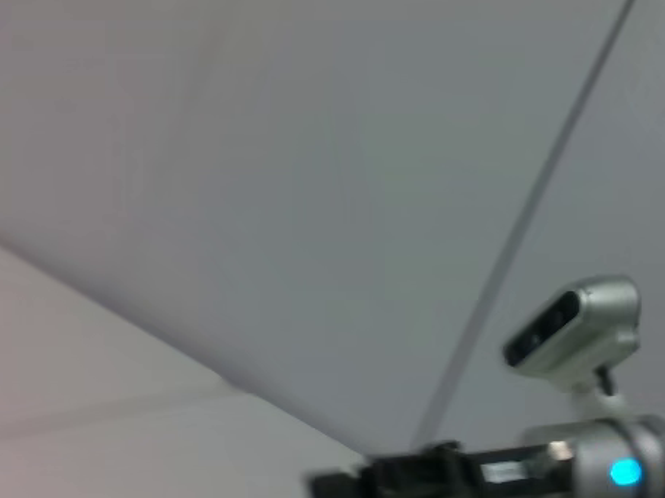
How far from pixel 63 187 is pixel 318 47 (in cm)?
30.9

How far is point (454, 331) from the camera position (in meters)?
0.813

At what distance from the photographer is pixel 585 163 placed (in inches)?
30.92

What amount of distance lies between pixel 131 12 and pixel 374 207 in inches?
12.77

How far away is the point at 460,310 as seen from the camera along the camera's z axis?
81.2 centimetres

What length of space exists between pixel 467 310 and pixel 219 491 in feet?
0.966

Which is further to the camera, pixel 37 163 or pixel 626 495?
pixel 37 163

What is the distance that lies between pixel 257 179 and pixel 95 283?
20.8cm

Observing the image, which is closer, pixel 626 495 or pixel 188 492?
pixel 626 495

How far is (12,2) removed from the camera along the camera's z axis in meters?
0.965

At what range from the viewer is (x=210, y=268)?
35.31 inches

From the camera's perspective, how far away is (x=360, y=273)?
33.26 inches

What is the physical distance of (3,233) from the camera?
38.26 inches

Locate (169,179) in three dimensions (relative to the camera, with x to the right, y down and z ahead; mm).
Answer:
(-164, -70, 913)

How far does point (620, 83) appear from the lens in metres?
0.780

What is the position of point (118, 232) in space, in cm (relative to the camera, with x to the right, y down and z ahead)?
(-21.9, -1.7, 93.0)

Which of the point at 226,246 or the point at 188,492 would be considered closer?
the point at 188,492

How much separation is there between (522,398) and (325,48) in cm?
37.9

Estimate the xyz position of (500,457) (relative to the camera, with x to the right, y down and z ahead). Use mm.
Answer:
(90, 112, 468)

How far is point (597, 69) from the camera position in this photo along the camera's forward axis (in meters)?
0.788

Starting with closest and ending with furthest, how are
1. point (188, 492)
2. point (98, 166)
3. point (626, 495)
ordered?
1. point (626, 495)
2. point (188, 492)
3. point (98, 166)

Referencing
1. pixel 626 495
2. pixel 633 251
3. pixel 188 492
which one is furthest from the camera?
pixel 633 251

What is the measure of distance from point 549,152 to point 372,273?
19.7 cm
